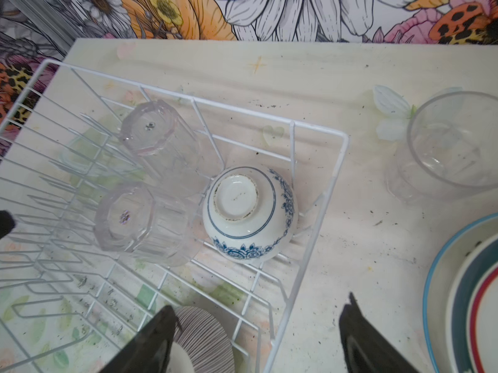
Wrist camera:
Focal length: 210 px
teleop check: sideways distance from claw to the blue-and-white floral bowl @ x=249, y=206? left by 0.5 centimetres
remaining fingertip advance to the blue-and-white floral bowl? 11.8 centimetres
